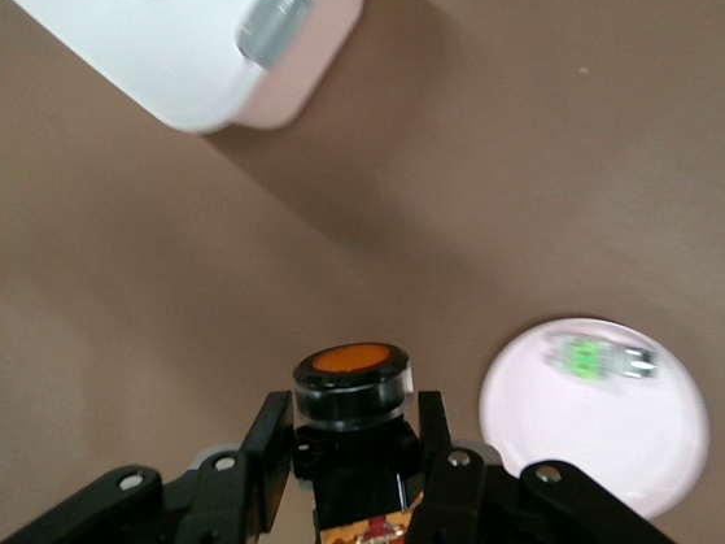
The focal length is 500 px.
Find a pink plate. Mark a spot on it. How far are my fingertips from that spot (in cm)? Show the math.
Where the fingertips would meet: at (353, 417), depth ≈ 16.4 cm
Pink plate: at (603, 442), depth ≈ 45.7 cm
Forward = object depth - fingertip depth = 45.7 - 16.4 = 29.3 cm
Right of the fingertips ≈ 21.0 cm
Down from the fingertips ≈ 13.1 cm
Total distance = √(forward² + right² + down²) = √(29.3² + 21.0² + 13.1²) = 38.4 cm
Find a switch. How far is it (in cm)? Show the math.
Location: (352, 388)
Opposite edges: (296, 395), (412, 378)
Apparent span = √((412 - 296)² + (395 - 378)²) = 117 px
True span ≈ 3.2 cm
Distance from the camera = focal length · true span / apparent span = 500 · 3.2 / 117 = 13.7 cm
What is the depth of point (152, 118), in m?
0.605
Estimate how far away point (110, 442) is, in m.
0.626
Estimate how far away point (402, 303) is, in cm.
51.6
